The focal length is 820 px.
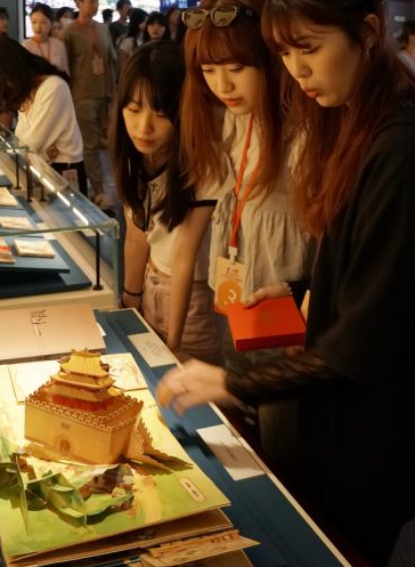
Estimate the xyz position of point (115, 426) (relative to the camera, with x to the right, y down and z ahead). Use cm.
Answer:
(-14, 21, 125)

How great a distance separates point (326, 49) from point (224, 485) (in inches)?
27.3

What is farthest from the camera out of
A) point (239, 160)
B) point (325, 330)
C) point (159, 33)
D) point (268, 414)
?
point (159, 33)

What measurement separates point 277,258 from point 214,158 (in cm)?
31

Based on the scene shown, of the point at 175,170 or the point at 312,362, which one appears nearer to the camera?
the point at 312,362

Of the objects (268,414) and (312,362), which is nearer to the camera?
(312,362)

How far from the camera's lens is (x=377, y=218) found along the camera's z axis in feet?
3.91

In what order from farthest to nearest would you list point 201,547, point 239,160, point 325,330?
point 239,160 → point 325,330 → point 201,547

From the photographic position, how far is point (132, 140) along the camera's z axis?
2.09 meters

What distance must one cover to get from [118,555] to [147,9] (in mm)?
13286

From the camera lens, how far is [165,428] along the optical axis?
140 cm

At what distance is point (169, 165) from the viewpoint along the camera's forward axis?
2.06 metres

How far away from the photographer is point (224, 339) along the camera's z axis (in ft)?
6.95

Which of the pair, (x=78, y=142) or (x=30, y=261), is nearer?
(x=30, y=261)

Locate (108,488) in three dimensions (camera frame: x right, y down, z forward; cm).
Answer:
(-14, 30, 120)

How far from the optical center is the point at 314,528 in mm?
1220

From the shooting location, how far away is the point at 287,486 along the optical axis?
145 cm

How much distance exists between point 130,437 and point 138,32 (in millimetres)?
8658

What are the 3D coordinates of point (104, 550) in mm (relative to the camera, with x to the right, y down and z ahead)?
(-137, 354, 1103)

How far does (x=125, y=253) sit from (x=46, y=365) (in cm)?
90

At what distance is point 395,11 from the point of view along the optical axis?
10177mm

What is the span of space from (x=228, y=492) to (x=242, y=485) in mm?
42

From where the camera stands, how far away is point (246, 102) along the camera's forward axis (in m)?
1.83
